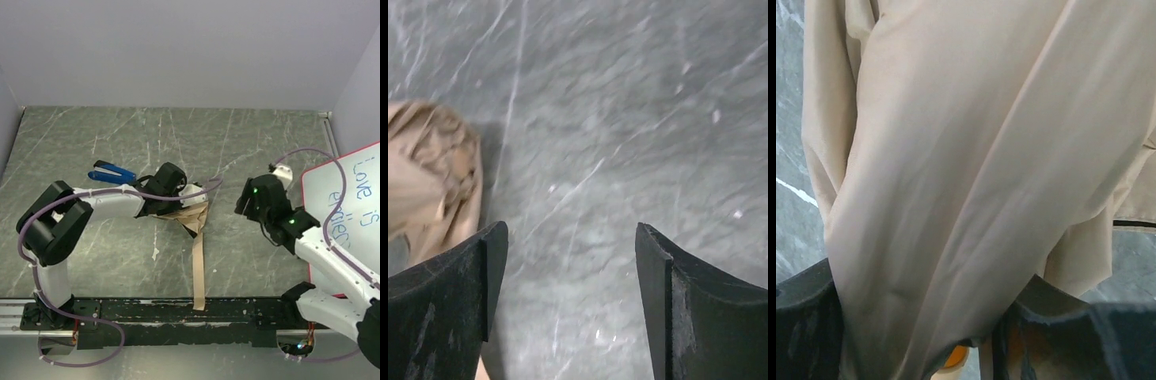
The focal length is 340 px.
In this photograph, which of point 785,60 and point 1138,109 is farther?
point 785,60

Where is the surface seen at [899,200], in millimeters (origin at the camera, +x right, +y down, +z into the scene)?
(-14, 2, 72)

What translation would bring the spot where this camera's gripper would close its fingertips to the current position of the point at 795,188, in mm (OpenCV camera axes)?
(-85, -19, 47)

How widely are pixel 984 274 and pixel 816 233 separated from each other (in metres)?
0.156

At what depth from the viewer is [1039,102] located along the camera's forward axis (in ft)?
0.217

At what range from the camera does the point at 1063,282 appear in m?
0.119

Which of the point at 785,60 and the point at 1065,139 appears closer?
the point at 1065,139

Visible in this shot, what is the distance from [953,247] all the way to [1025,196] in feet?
0.062

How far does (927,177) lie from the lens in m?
0.070

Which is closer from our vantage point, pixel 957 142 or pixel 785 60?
pixel 957 142

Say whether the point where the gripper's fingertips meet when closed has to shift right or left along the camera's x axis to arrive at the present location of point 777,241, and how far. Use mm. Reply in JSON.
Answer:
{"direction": "left", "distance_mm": 111}

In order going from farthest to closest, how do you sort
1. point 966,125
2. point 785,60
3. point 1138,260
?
point 785,60
point 1138,260
point 966,125

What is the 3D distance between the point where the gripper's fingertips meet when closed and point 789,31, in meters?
0.117

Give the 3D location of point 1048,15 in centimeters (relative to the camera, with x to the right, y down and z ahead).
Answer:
(1.5, -3.2, 6.3)

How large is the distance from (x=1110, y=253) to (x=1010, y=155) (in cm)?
7.2

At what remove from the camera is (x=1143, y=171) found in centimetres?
11.3

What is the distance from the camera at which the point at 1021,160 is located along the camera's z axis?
0.069 metres

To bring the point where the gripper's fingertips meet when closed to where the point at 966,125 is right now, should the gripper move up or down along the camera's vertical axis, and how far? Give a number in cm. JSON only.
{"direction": "up", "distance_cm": 3.1}

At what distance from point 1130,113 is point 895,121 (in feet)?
0.157

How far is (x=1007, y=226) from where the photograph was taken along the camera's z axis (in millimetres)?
73

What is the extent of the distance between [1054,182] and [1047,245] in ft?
0.051

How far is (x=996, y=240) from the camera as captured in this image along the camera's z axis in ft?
0.242

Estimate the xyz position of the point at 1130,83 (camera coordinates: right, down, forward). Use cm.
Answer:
(3.2, -2.1, 6.9)

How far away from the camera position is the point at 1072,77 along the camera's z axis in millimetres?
66

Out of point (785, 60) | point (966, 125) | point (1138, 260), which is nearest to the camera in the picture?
point (966, 125)

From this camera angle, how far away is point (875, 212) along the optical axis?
2.88 inches

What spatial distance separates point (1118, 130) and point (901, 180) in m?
0.046
